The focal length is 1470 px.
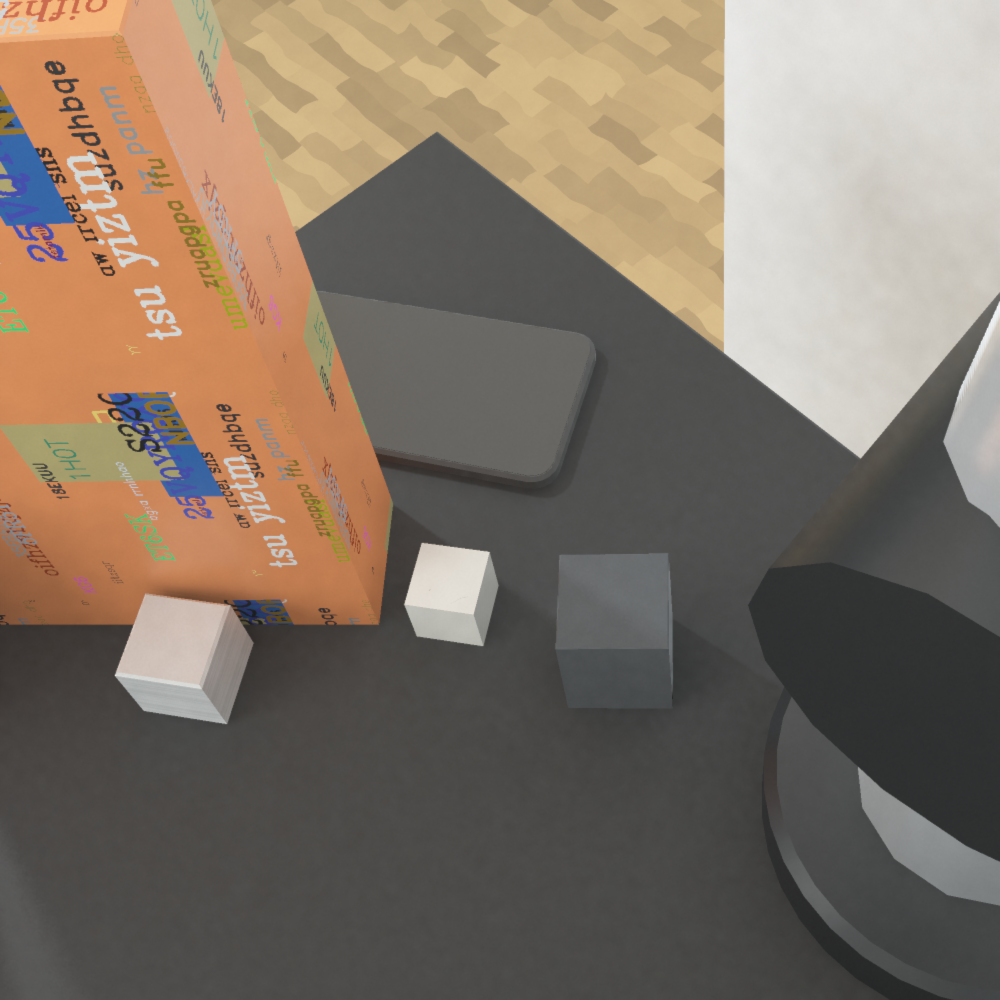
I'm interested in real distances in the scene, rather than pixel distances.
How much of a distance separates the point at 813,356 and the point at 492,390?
43.2 centimetres

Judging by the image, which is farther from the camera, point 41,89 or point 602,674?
point 602,674

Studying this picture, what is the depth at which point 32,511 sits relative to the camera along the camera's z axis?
1.656 feet

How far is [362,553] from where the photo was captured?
537 mm

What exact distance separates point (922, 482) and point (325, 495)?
0.23 m

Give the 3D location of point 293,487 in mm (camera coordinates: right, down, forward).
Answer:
(-67, -4, 480)

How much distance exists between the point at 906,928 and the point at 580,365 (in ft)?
0.85

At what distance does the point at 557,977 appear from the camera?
48.6 cm

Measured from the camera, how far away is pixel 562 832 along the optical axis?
1.679 feet

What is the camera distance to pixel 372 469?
555mm

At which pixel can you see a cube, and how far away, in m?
(185,658), 0.528 m

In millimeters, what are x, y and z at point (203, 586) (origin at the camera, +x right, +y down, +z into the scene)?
(-110, 32, 545)

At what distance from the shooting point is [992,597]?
0.931 ft

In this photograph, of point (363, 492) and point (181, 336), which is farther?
point (363, 492)

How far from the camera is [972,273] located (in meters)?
0.79

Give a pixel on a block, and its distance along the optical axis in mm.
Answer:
(452,594), 537 mm

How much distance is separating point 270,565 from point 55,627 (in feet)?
0.36

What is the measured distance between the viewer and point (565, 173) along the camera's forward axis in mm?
1850
